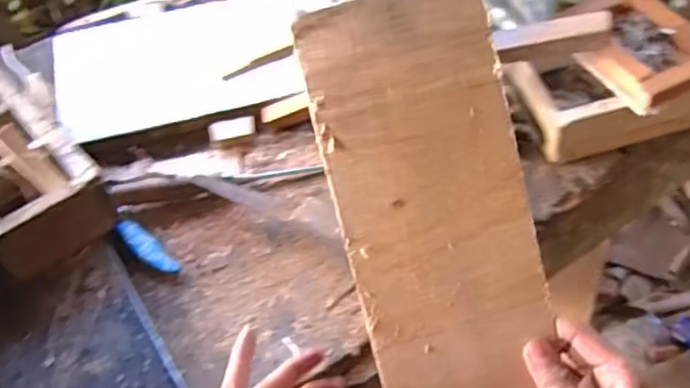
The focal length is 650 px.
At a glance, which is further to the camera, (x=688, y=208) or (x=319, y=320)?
(x=688, y=208)

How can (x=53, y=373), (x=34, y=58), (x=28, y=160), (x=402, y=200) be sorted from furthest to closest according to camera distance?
(x=34, y=58), (x=28, y=160), (x=53, y=373), (x=402, y=200)

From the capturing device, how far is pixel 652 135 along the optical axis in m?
0.661

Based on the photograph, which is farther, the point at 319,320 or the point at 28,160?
the point at 28,160

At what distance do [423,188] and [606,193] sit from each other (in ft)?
1.092

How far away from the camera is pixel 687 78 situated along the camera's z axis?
624 mm

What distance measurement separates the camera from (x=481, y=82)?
0.392 metres

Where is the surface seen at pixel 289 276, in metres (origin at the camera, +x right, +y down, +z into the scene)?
(-0.050, 0.078, 0.607)

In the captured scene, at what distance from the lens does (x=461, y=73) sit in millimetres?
392

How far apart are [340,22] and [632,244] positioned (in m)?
1.230

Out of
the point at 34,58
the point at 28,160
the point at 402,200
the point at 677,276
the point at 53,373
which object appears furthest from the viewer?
the point at 677,276

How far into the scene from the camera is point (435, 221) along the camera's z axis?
398mm

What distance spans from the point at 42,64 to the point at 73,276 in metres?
0.335

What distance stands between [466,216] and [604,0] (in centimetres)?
43.2

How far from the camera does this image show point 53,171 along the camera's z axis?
63.9 cm

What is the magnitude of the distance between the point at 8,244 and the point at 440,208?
0.389 metres

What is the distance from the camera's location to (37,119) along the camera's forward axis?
692 millimetres

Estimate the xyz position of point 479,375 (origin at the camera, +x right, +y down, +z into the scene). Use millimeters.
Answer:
(86, 116, 402)

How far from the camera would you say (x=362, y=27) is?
1.297 feet

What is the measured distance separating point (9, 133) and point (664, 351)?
47.59 inches

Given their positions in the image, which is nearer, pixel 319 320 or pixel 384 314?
pixel 384 314

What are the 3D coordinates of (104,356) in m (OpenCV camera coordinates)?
(-0.199, 0.137, 0.549)

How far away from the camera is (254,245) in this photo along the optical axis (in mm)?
634
